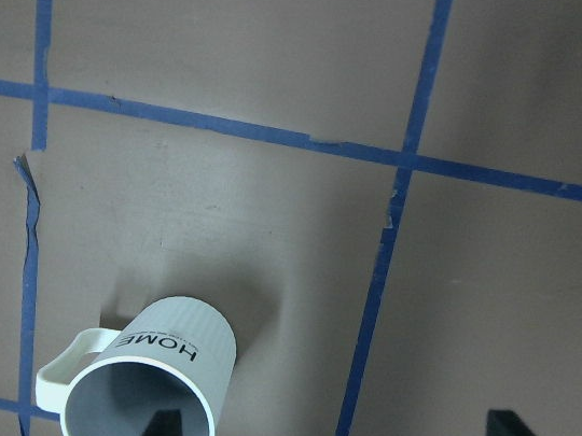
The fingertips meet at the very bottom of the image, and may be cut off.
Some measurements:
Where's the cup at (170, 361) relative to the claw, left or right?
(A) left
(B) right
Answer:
(A) left
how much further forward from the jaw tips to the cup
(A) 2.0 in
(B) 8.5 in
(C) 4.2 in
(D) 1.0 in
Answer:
(C) 4.2 in
